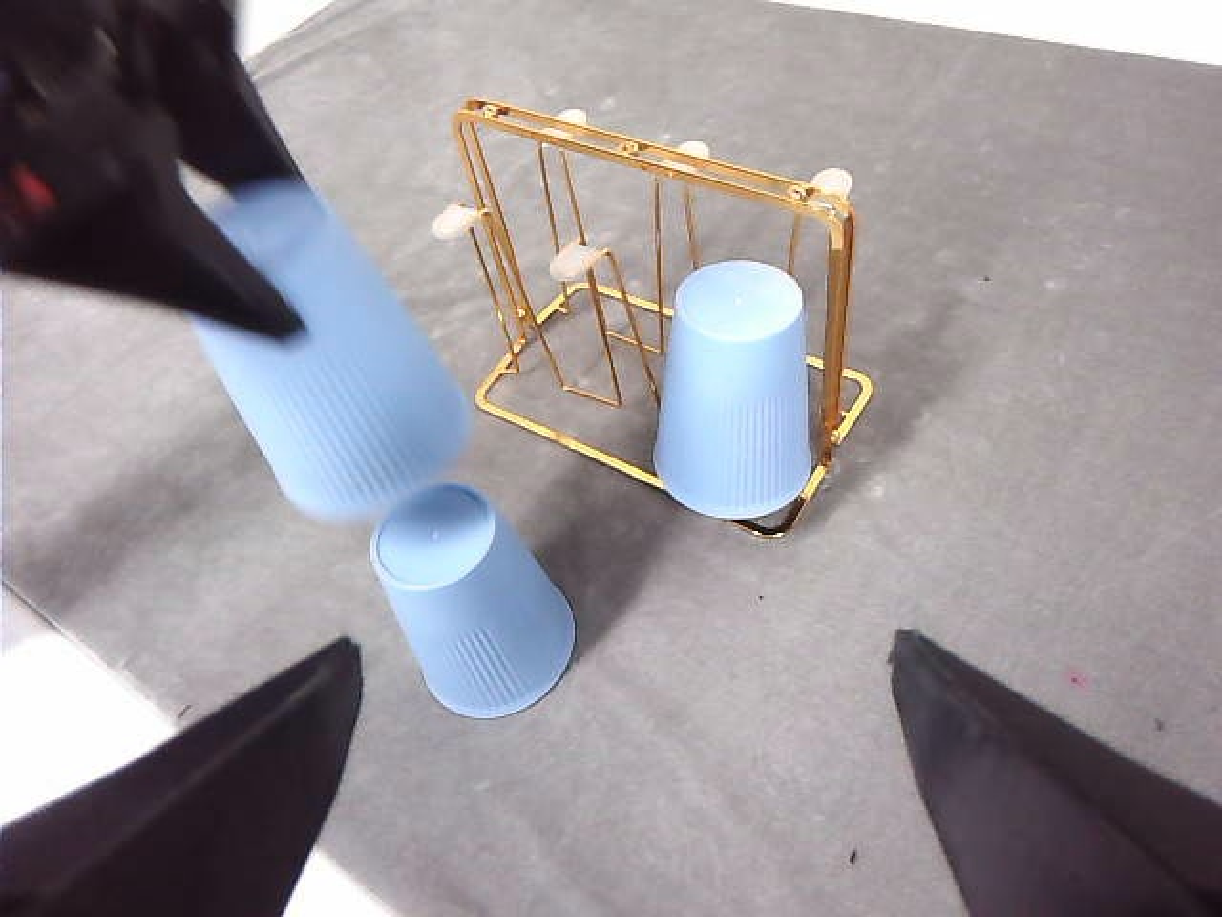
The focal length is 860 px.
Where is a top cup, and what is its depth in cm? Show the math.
Location: (732, 453)
Endpoints: (733, 260), (733, 518)
Apparent size = 518 - 260 = 258 px
Physical size ~ 12.6 cm
Distance from the camera = focal length * physical size / apparent size = 860 * 12.6 / 258 = 42.0 cm
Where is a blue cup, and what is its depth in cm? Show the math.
Location: (354, 411)
Endpoints: (233, 401), (396, 297)
Apparent size = sqrt((396 - 233)**2 + (401 - 297)**2) = 193 px
Physical size ~ 6.2 cm
Distance from the camera = focal length * physical size / apparent size = 860 * 6.2 / 193 = 27.6 cm
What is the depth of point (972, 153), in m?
0.639
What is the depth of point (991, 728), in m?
0.093
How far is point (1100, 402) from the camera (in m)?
0.488
